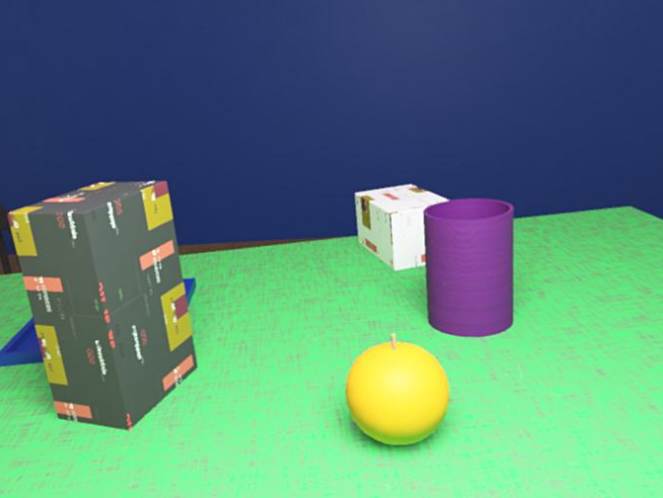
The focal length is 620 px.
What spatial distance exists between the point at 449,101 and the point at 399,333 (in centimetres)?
248.6

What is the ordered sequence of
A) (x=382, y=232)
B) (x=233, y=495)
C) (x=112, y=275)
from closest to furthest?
(x=233, y=495) → (x=112, y=275) → (x=382, y=232)

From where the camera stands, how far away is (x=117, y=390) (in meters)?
0.425

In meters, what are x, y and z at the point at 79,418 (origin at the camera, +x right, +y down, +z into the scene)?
(-0.185, 0.124, 0.448)

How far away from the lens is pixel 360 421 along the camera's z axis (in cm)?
38.3

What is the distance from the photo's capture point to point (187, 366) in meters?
0.503

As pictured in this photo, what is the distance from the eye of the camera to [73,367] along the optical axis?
43.3 centimetres

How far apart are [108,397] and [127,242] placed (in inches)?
4.33

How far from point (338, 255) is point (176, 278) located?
319 millimetres

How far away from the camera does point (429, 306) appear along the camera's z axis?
55.4 cm

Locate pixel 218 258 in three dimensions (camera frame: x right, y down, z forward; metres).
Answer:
(-0.147, 0.012, 0.807)

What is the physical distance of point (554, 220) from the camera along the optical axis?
2.737ft

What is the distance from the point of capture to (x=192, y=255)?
83.0 cm

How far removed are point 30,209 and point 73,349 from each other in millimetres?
101

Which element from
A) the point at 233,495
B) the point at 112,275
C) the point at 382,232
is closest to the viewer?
the point at 233,495

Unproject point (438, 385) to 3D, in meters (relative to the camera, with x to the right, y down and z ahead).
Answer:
(0.064, 0.082, 0.378)

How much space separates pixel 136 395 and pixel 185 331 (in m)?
0.073

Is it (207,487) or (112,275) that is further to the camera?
(112,275)

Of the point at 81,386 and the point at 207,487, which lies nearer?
the point at 207,487

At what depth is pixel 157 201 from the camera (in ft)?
1.507

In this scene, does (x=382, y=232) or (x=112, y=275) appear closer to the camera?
(x=112, y=275)

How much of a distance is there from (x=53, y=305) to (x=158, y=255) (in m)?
0.082

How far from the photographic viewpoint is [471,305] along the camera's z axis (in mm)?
523
